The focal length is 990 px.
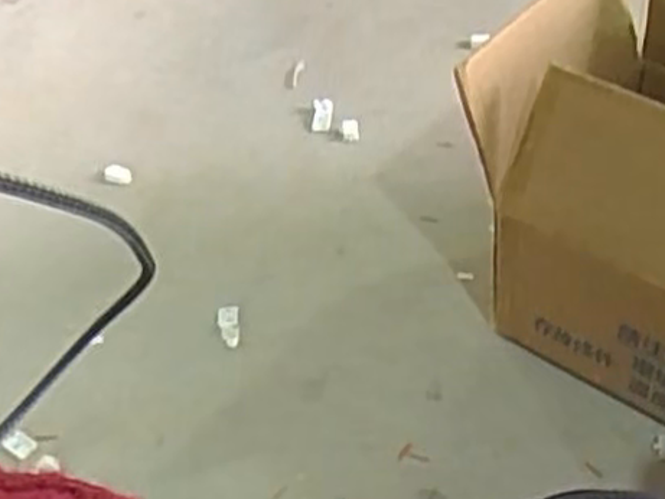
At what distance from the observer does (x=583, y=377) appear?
93.1cm

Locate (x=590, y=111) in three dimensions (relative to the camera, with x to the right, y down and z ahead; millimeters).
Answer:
(210, -112, 786)

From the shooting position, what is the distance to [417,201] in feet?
3.777

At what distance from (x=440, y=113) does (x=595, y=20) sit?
363 mm

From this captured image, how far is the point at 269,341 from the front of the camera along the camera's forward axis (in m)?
1.028

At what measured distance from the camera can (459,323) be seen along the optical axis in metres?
1.011

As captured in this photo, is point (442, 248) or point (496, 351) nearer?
point (496, 351)

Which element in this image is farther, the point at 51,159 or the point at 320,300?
the point at 51,159

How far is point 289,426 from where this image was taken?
0.977 metres

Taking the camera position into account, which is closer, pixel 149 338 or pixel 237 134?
pixel 149 338

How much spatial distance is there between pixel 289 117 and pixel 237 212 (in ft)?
0.610

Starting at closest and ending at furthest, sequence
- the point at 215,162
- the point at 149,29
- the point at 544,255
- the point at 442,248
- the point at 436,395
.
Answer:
the point at 544,255, the point at 436,395, the point at 442,248, the point at 215,162, the point at 149,29

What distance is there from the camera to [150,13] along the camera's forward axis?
1482 mm

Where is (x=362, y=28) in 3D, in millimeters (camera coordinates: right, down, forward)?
(44, -315, 1407)

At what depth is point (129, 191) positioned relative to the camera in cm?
120.1

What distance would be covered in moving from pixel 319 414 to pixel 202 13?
0.720 metres

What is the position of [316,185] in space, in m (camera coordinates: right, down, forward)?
(-0.018, -0.076, 1.186)

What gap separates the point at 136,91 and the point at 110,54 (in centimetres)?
9.2

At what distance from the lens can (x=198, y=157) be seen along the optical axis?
124.5cm

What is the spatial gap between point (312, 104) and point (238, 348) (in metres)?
0.392

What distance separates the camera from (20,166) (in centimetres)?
125.0

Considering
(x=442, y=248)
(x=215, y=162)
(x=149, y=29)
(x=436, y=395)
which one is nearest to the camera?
(x=436, y=395)

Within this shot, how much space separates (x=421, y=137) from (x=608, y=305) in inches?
17.45
